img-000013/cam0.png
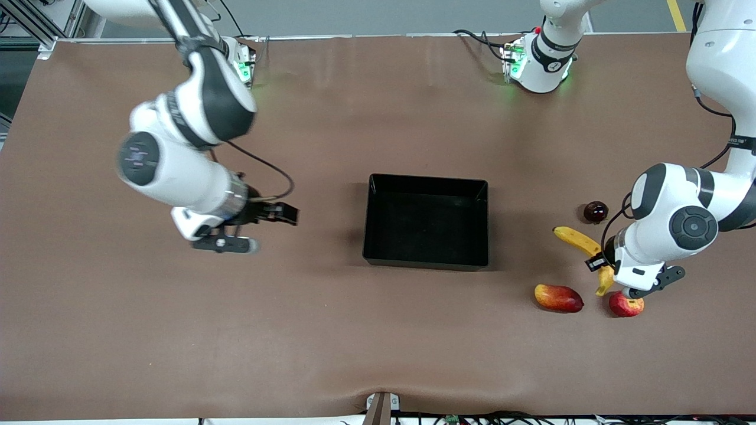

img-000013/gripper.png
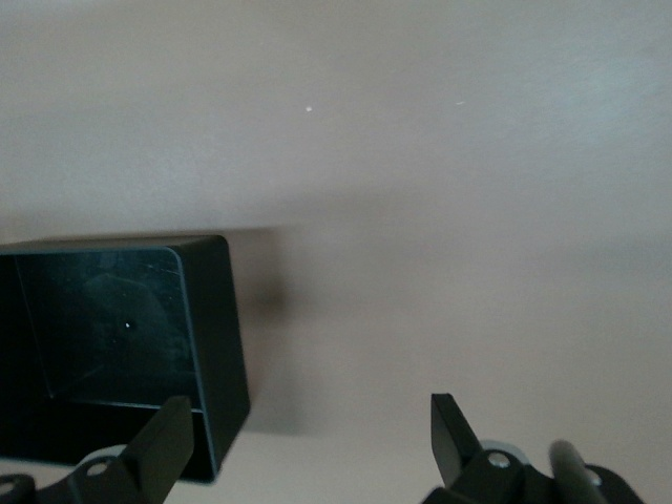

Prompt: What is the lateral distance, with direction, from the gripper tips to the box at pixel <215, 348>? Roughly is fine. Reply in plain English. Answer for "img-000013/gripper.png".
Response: The off-center distance of the box at pixel <215, 348> from the gripper centerline is 10 centimeters to the left.

